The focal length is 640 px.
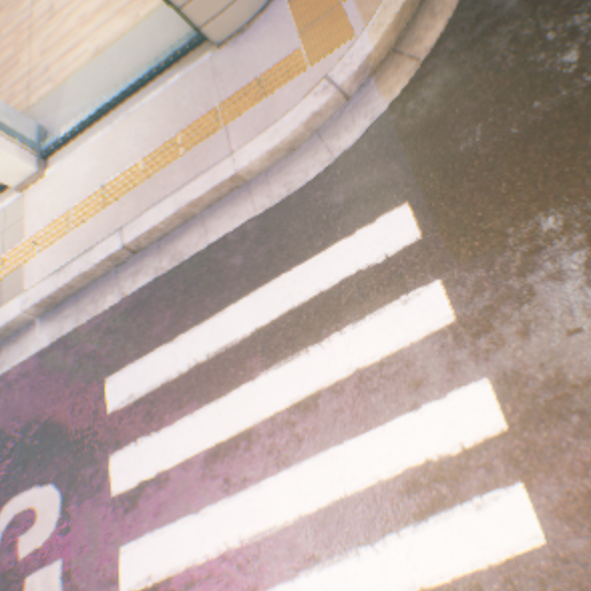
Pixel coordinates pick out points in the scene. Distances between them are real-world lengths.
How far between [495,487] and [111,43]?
6.86m

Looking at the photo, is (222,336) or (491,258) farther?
(222,336)

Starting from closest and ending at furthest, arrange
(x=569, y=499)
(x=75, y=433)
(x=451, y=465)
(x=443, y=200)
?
(x=569, y=499) → (x=451, y=465) → (x=443, y=200) → (x=75, y=433)

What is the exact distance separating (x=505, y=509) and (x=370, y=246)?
211 centimetres

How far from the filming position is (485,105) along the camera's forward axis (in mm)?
4693

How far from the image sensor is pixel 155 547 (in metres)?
5.04

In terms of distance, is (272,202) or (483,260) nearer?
(483,260)

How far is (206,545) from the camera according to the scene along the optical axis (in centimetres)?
478

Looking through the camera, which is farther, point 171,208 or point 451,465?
point 171,208

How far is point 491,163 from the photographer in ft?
14.7

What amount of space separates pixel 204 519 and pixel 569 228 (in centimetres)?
330

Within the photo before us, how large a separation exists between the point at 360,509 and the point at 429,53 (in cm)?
362

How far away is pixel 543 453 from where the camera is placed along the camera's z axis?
361 cm

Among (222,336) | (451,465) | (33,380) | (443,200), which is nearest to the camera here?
(451,465)

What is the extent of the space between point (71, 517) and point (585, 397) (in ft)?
14.0

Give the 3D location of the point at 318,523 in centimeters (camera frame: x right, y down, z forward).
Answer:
(18, 149, 431)

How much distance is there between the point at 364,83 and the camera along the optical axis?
5.48 m

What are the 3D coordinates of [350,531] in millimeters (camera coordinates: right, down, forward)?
(376, 1495, 4156)

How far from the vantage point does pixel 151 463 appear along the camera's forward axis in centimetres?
537

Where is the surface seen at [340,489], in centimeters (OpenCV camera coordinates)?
(32, 127, 430)

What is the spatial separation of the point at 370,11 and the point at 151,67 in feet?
8.82

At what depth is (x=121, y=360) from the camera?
19.8 feet

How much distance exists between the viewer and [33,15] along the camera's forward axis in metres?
9.62
